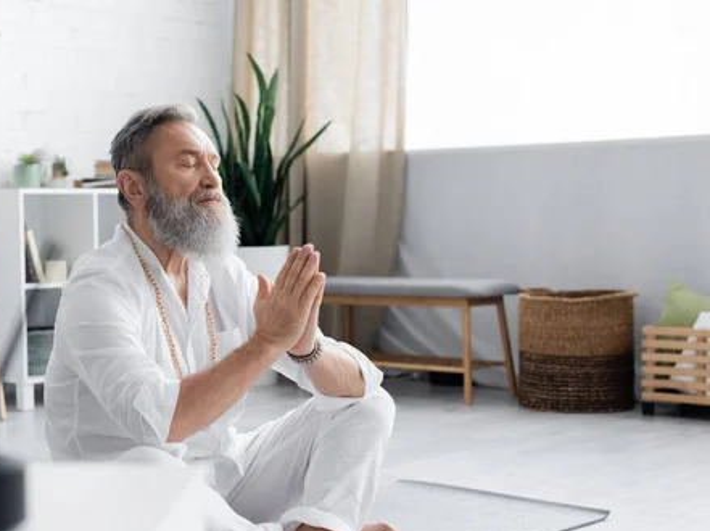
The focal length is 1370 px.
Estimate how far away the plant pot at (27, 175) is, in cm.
506.2
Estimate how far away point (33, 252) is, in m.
5.047
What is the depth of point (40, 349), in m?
5.070
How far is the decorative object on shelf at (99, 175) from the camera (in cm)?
523.8
